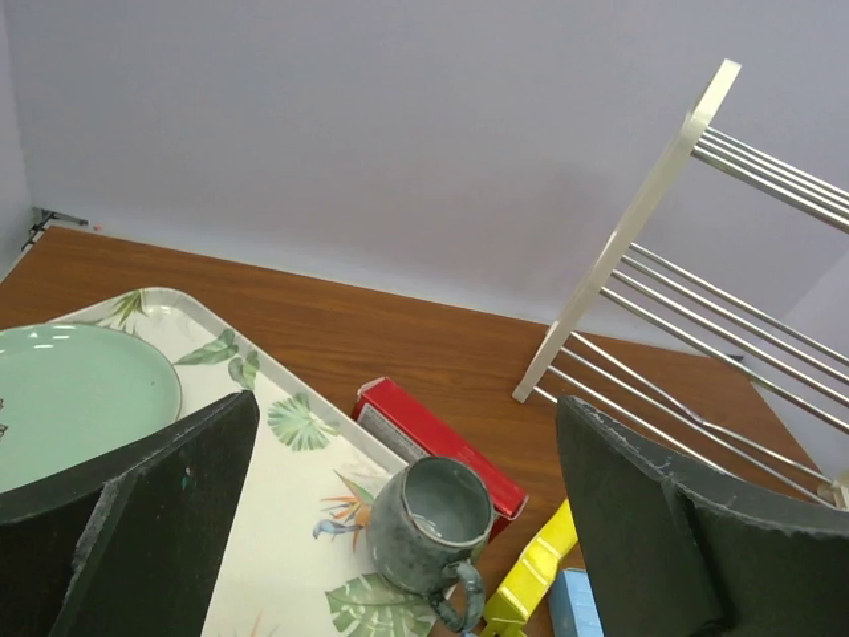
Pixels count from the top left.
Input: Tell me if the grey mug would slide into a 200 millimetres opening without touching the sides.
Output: yes
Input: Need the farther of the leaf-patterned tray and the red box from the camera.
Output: the red box
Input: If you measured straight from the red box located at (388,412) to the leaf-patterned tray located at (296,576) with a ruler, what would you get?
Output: 169 millimetres
